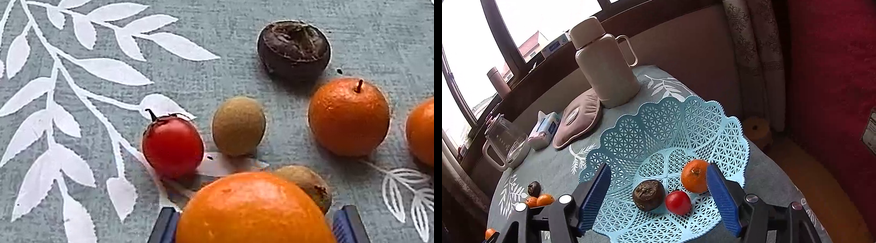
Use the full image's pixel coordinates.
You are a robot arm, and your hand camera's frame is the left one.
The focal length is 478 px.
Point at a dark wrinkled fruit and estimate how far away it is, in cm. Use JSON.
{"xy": [295, 49], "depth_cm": 26.1}
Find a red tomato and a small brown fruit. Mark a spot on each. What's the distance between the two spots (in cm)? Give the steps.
Red tomato: pixel (172, 144), depth ~ 20.4 cm
Small brown fruit: pixel (239, 126), depth ~ 21.8 cm
Offset in the image plane ~ 2.9 cm
Depth offset = 21.8 - 20.4 = 1.4 cm
Distance = sqrt(offset in the image plane**2 + depth offset**2) = sqrt(2.9**2 + 1.4**2) = 3.2 cm
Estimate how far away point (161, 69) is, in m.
0.26
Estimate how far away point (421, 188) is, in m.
0.22
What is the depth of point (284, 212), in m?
0.10
